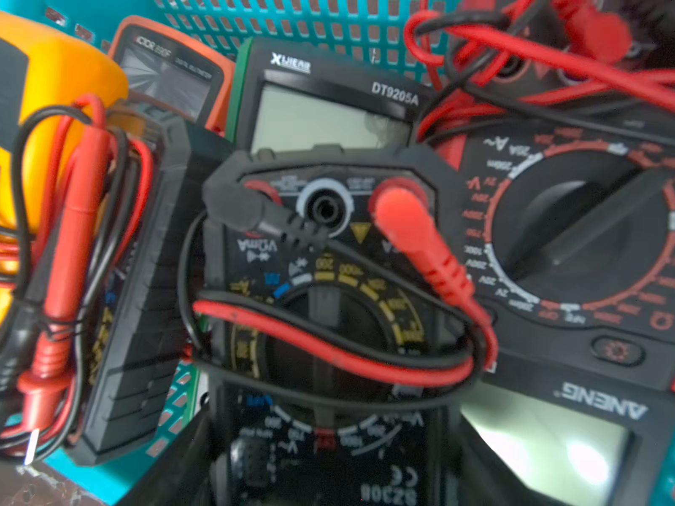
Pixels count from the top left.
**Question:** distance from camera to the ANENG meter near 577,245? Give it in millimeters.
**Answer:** 89 mm

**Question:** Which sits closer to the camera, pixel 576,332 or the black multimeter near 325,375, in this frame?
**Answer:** The black multimeter near 325,375

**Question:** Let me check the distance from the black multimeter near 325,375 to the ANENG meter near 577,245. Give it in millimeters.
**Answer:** 84 mm

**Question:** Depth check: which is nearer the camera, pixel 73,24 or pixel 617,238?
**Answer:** Pixel 617,238

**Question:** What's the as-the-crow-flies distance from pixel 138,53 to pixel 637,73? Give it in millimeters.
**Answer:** 202 mm

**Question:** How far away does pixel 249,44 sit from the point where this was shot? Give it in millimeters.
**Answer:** 109 mm

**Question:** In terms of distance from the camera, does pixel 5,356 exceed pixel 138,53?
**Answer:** No

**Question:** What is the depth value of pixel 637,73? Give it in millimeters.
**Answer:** 72 mm

